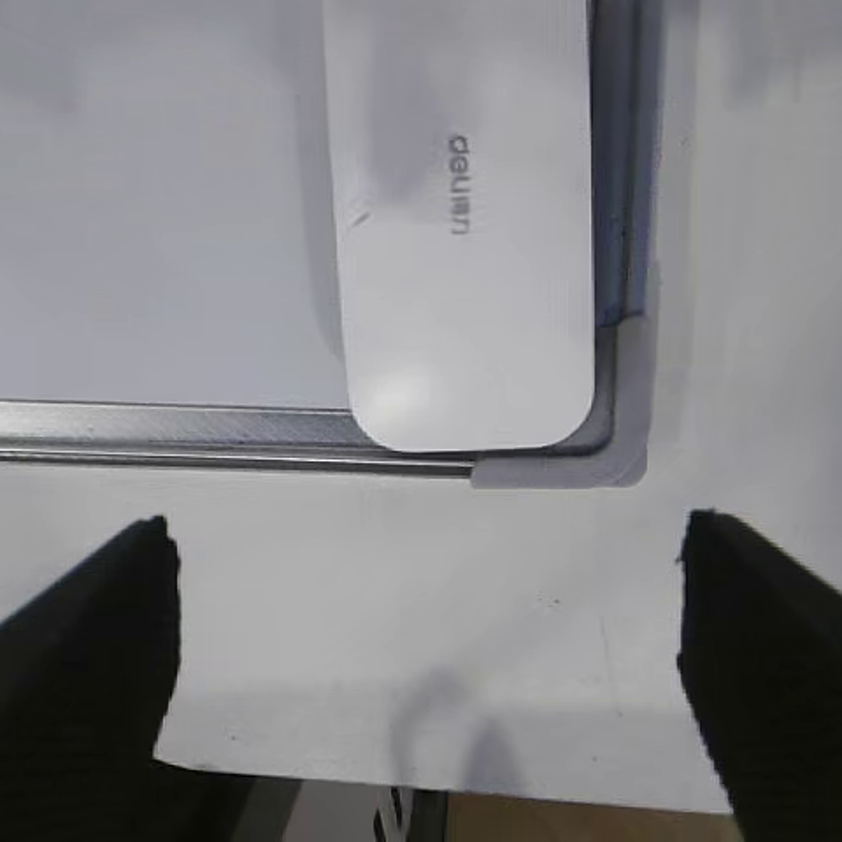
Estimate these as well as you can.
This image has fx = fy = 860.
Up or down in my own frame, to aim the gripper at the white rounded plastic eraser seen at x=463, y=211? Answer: up
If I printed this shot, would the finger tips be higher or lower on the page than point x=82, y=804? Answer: higher
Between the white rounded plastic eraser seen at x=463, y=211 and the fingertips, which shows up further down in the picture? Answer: the fingertips
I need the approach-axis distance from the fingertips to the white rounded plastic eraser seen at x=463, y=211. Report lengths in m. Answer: 0.133
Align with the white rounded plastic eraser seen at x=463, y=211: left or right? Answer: right
